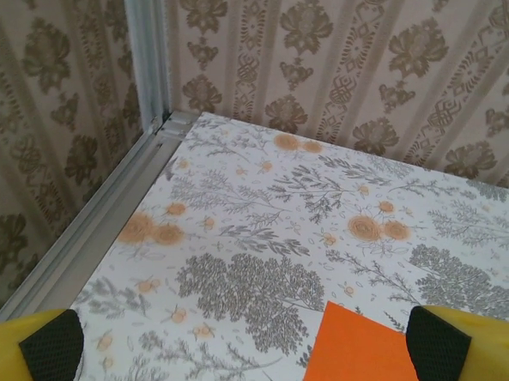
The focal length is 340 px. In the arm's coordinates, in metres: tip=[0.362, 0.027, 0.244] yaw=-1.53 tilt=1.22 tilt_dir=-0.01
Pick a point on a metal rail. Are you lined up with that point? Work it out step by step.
Metal rail: pixel (88, 225)
Where the gripper would land if lowered straight down: below the picture
Error right in the picture ≈ -0.161 m
Error up in the picture ≈ 0.224 m
Picture right, in the arm's axes = (cos(yaw), sin(yaw)) = (cos(-1.53), sin(-1.53)) = (0.041, -0.999)
Picture up, in the arm's axes = (-sin(yaw), cos(yaw)) = (0.999, 0.041)
Move = error right × picture right + error up × picture up = -0.161 × (0.041, -0.999) + 0.224 × (0.999, 0.041) = (0.217, 0.170) m
Target = tip + move = (0.362, 0.027) + (0.217, 0.170) = (0.579, 0.197) m
Length of the move = √(0.217² + 0.170²) = 0.276 m
Lined up (within 0.02 m)? 0.276 ≥ 0.02, so no
